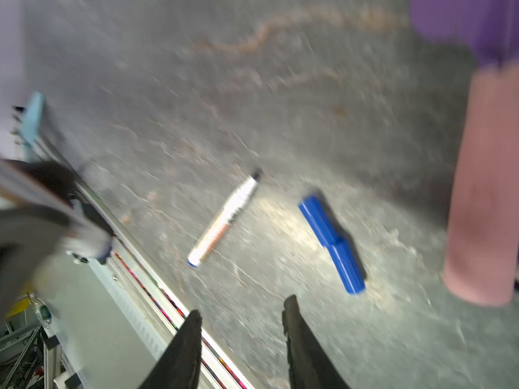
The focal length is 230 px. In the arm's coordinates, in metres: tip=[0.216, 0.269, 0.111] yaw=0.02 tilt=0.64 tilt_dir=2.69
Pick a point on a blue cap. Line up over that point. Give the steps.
Blue cap: pixel (312, 210)
Where the gripper would land: (311, 241)
Offset right in the image ≈ 0.003 m
Offset up in the image ≈ 0.027 m
Image right, in the arm's axes = (cos(yaw), sin(yaw)) = (cos(0.02), sin(0.02)) = (1.000, 0.020)
Image up, in the arm's axes = (-sin(yaw), cos(yaw)) = (-0.020, 1.000)
Move = offset right × image right + offset up × image up = 0.003 × (1.000, 0.020) + 0.027 × (-0.020, 1.000) = (0.002, 0.027) m
Goal = tip + move = (0.216, 0.269) + (0.002, 0.027) = (0.218, 0.296) m
Length of the move = √(0.002² + 0.027²) = 0.027 m
Already lined up (within 0.02 m)? 0.027 ≥ 0.02, so no
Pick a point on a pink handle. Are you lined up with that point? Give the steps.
Pink handle: pixel (486, 203)
Where the gripper would land: (311, 241)
Offset right in the image ≈ 0.083 m
Offset up in the image ≈ 0.044 m
Image right, in the arm's axes = (cos(yaw), sin(yaw)) = (cos(0.02), sin(0.02)) = (1.000, 0.020)
Image up, in the arm's axes = (-sin(yaw), cos(yaw)) = (-0.020, 1.000)
Move = offset right × image right + offset up × image up = 0.083 × (1.000, 0.020) + 0.044 × (-0.020, 1.000) = (0.082, 0.046) m
Goal = tip + move = (0.216, 0.269) + (0.082, 0.046) = (0.298, 0.315) m
Length of the move = √(0.082² + 0.046²) = 0.094 m
Lined up (within 0.02 m)? 0.094 ≥ 0.02, so no
